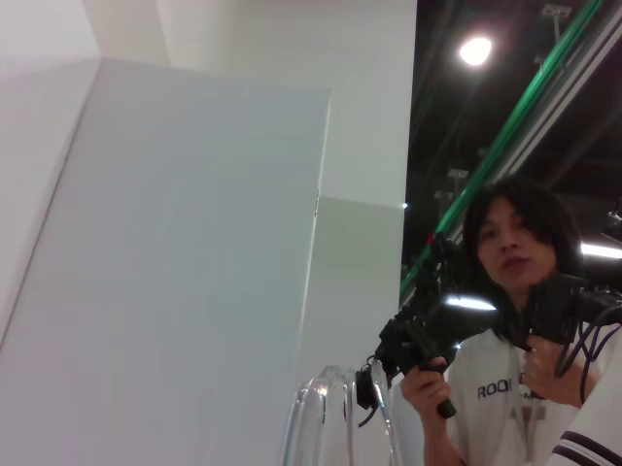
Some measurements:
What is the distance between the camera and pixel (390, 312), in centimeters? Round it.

194 cm

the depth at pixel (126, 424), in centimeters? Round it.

77 cm

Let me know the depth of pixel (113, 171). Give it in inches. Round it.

35 in

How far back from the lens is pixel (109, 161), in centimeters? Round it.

89 cm

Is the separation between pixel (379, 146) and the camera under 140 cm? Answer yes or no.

no

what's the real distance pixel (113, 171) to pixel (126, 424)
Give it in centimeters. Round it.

37 cm

